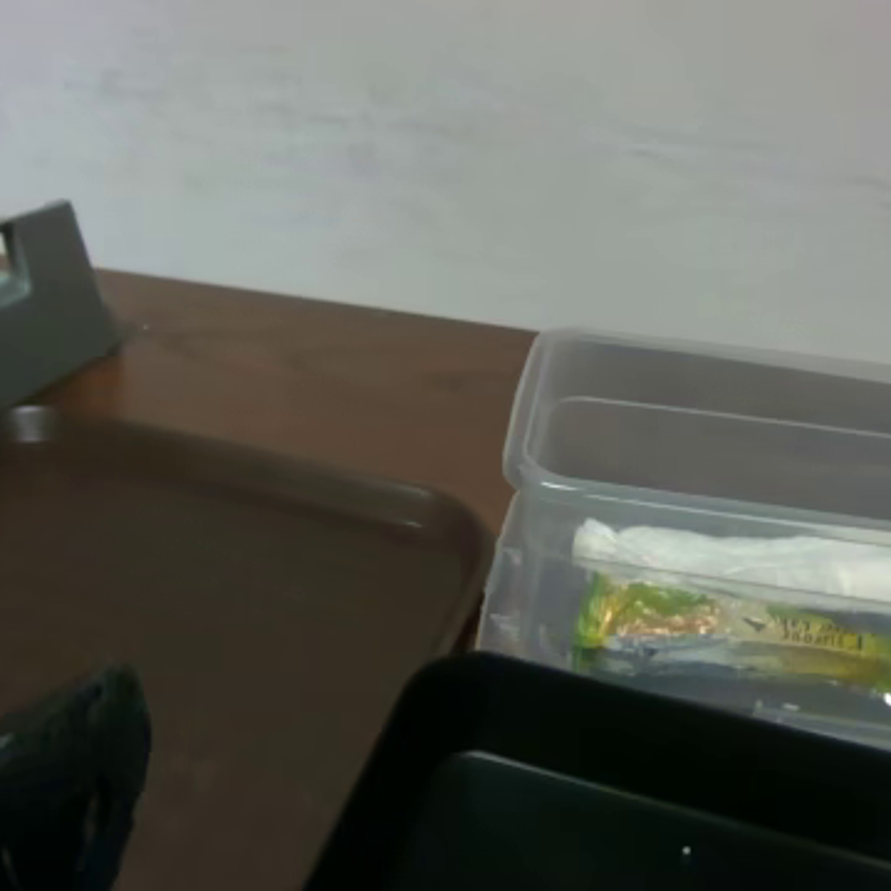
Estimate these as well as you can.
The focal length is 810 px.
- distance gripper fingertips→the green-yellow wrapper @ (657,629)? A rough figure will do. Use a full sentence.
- The straight-line distance between the gripper tips and the green-yellow wrapper @ (657,629) is 235 millimeters.
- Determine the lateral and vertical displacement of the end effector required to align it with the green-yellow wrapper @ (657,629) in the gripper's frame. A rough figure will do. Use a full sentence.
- Aligning the claw with the green-yellow wrapper @ (657,629) in the tool frame takes 49 millimeters to the right and 131 millimeters down.
